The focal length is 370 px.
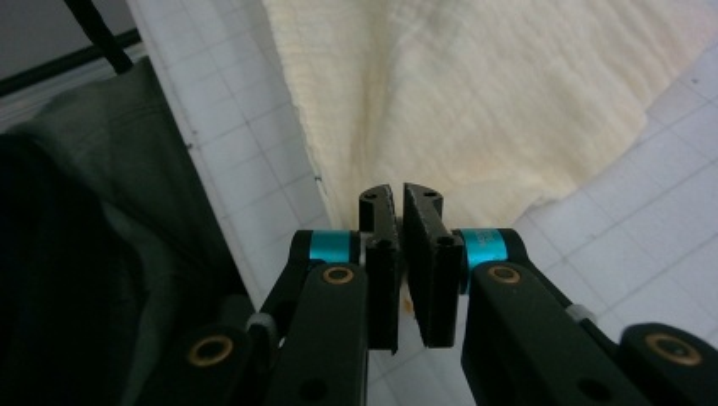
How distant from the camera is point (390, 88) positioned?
0.506 ft

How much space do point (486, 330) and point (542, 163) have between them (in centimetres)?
9.8

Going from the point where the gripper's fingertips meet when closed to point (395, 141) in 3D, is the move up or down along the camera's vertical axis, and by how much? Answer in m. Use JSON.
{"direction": "up", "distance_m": 0.030}

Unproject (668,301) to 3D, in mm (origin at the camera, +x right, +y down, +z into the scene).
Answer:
(96, 31, 114)

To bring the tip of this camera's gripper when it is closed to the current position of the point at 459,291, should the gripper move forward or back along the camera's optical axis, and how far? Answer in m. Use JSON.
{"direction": "back", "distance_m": 0.032}

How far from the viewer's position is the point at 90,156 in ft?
0.82

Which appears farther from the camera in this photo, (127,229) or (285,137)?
(127,229)

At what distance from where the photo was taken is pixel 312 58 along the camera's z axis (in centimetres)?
17.2

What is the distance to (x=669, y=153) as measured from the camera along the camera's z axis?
0.14 m

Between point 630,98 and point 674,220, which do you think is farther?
point 630,98

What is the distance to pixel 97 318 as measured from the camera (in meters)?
0.20

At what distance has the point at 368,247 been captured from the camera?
77 mm

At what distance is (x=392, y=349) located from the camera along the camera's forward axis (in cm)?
8.1

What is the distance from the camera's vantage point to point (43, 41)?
1.18m

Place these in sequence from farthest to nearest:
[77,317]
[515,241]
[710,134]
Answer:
1. [77,317]
2. [710,134]
3. [515,241]

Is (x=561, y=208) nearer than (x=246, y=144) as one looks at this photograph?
Yes

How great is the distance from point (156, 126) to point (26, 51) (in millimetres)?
1354

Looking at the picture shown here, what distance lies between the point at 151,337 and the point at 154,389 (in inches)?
7.55

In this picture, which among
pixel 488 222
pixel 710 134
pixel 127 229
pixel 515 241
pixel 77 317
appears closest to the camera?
pixel 515 241

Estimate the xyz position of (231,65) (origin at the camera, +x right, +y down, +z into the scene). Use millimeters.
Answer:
(-63, -68, 182)

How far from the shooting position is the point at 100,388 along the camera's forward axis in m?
0.19

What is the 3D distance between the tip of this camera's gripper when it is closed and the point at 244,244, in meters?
0.06

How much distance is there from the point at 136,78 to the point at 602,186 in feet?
1.02

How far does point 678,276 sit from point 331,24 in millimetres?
173

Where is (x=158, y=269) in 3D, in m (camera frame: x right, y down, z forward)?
(-0.126, 0.042, 0.230)

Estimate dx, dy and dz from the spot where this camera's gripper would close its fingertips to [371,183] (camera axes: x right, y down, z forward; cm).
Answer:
(-0.4, -1.4, 2.4)

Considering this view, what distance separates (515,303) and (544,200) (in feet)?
0.28
